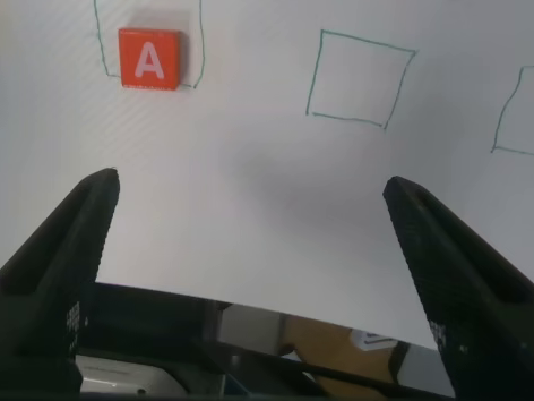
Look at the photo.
[request] To drag the square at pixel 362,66 away from the block at pixel 148,45, should I pull it rightward in the picture?
[reply] yes
[request] If the robot pushed the block at pixel 148,45 sideways toward the square, would it push to the left or right, as seen by the camera?
[reply] right
